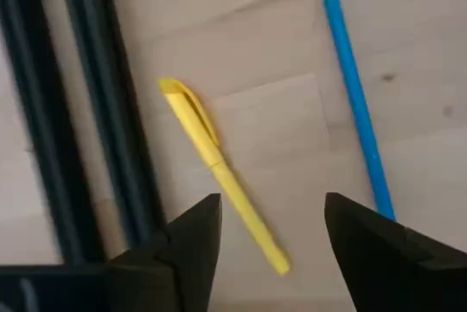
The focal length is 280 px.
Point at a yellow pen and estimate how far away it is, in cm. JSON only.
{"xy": [222, 178], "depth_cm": 16.2}
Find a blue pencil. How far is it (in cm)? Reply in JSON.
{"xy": [356, 113], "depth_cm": 14.5}
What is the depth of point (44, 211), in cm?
18.6
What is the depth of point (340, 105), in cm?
14.9
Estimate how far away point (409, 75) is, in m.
0.141
